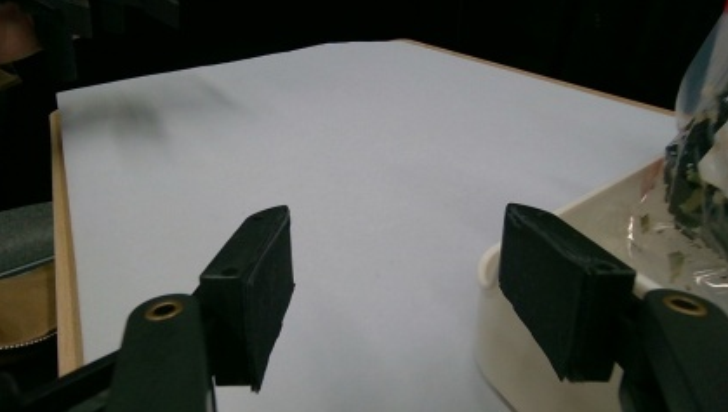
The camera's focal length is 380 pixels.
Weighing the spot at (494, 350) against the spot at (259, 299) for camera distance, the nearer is the spot at (259, 299).
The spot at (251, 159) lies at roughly 32.3 cm from the camera.
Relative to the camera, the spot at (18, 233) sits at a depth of 128.3 cm.
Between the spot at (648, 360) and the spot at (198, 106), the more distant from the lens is the spot at (198, 106).
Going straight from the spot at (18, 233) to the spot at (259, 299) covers 167.9 cm.
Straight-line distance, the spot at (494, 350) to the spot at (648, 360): 9.7 cm.
